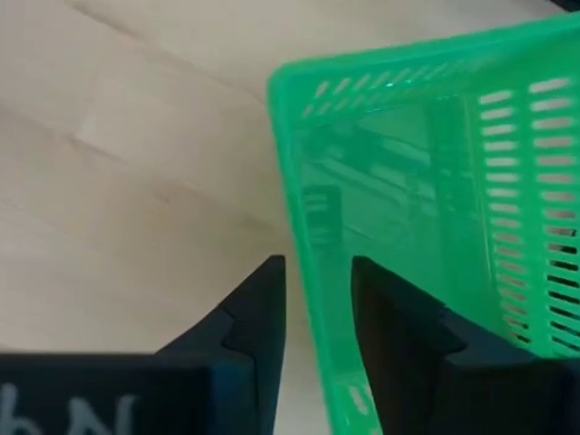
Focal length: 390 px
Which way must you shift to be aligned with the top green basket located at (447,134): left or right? right
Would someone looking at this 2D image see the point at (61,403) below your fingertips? yep
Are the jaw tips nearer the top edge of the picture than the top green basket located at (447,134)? nope
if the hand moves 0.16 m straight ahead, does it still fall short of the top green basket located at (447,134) nope
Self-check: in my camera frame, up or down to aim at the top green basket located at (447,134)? up
